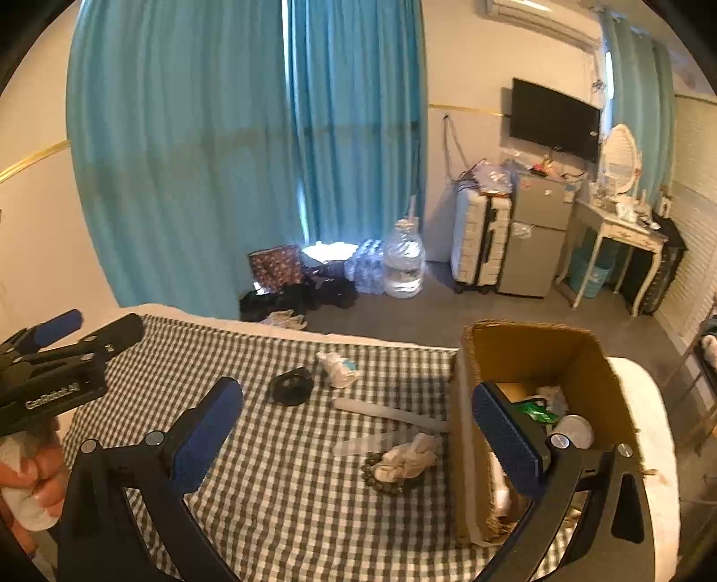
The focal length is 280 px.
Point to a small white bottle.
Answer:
(30, 510)

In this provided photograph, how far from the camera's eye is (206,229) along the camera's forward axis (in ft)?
3.561

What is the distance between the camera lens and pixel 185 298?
1.006 metres

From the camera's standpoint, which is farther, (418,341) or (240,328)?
(418,341)

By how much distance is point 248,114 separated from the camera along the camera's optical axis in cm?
121.1

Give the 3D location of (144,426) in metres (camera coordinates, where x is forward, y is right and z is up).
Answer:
(0.364, -0.405, -0.239)

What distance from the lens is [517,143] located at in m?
1.395

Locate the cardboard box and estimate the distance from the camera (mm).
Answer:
(538, 358), 366 mm

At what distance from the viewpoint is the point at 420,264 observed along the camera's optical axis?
1569 mm

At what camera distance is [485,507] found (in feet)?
0.577

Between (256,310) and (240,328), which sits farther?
(256,310)

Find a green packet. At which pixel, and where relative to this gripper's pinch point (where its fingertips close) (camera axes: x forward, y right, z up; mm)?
(538, 412), offset (172, 248, -119)

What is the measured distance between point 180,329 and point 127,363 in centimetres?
17.3

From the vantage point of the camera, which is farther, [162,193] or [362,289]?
[362,289]

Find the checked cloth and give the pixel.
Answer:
(278,484)

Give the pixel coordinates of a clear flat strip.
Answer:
(359, 446)

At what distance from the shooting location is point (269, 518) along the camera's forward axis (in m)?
0.275

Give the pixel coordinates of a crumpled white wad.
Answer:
(410, 459)

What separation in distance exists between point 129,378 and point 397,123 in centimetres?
194.9

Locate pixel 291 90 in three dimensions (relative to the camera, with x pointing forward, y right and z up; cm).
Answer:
(147.8, -46.4, 146.2)

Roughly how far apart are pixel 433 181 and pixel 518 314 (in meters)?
1.036

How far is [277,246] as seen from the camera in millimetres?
1780

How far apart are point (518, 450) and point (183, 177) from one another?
4.067ft
